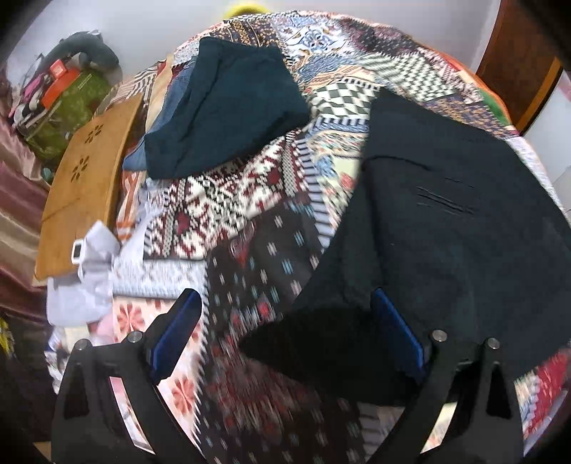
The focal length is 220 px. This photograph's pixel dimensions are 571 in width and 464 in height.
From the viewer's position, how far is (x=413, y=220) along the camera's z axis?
12.7cm

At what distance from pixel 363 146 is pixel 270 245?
0.395ft

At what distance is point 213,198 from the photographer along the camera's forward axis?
10.57 inches

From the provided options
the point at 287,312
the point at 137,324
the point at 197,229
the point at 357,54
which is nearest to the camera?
the point at 287,312

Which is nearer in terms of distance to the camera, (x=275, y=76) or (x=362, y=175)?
(x=362, y=175)

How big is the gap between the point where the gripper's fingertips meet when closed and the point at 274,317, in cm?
2.3

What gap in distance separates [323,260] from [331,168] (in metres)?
0.078

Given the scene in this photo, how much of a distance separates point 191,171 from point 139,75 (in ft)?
2.473

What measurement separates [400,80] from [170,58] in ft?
2.021

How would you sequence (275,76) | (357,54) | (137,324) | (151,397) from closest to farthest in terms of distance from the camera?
1. (151,397)
2. (137,324)
3. (275,76)
4. (357,54)

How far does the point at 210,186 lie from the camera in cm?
28.1

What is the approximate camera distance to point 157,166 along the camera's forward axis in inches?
10.68

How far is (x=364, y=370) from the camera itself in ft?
0.295

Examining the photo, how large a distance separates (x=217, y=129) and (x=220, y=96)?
3.15 inches

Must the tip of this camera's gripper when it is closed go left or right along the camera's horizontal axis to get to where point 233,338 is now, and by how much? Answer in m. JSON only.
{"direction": "left", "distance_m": 0.041}

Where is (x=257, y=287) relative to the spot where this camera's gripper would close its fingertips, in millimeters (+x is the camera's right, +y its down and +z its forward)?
(-20, 6, 24)

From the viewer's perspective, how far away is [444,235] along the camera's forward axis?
119 millimetres

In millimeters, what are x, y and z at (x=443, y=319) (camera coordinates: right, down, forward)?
(86, 49, 92)

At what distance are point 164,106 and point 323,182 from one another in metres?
0.338

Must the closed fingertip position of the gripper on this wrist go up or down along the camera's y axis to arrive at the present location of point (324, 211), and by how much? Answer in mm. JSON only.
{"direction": "up", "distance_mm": 48}

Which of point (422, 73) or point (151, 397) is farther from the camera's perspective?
point (422, 73)

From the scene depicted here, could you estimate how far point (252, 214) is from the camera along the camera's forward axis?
194 mm

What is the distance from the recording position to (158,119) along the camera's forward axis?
0.300m

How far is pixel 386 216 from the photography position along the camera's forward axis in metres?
0.133

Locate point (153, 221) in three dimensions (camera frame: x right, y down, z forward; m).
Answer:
(-0.166, -0.011, 0.241)

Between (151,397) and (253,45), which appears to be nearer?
(151,397)

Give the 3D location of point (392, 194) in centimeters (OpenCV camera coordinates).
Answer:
(7.4, -2.5, 14.0)
